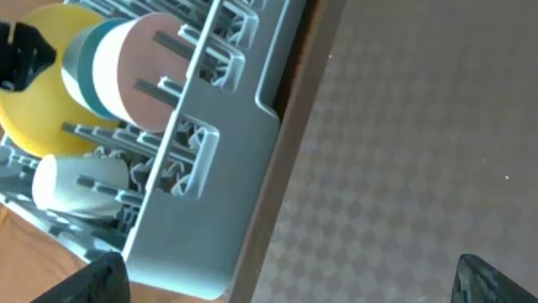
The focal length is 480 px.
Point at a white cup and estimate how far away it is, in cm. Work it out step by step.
Position in the image: (60, 195)
Opposite edges: (78, 214), (82, 157)
Size in pixels = √((82 - 78)² + (214 - 157)²) = 57 px
Physical size ≈ 6.2 cm
Distance from the camera = focal length · physical size / size in pixels = 480 · 6.2 / 57 = 52.2 cm
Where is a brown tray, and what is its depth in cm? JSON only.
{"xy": [516, 128], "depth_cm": 28.0}
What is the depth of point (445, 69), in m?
0.33
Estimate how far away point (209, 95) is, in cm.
38.7
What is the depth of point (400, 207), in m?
0.31
